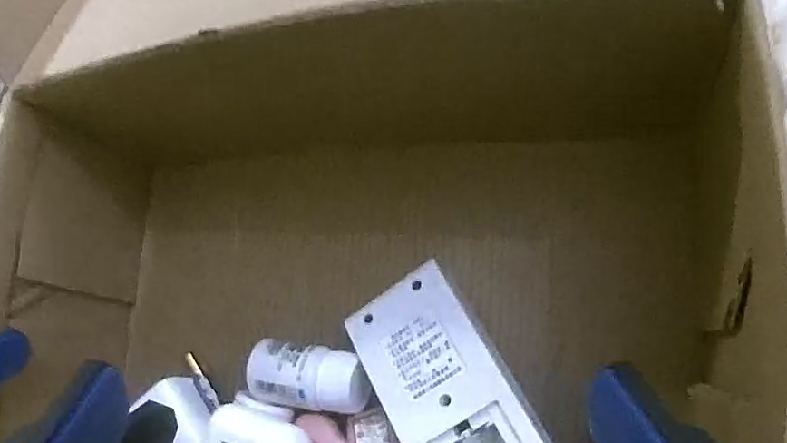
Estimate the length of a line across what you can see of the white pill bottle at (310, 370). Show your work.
Physical size ≈ 2.6 cm
Edge pixels: (306, 410), (314, 345)
Apparent size = √((314 − 306)² + (410 − 345)²) = 65 px
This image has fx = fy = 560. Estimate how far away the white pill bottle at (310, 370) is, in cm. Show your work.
Distance = focal length × physical size / apparent size = 560 × 2.6 / 65 = 22.4 cm
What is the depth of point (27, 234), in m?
0.22
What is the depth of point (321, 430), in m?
0.21
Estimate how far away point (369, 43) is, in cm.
16.1
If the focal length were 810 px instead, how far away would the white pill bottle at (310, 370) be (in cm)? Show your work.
Distance = focal length × physical size / apparent size = 810 × 2.6 / 65 = 32.4 cm
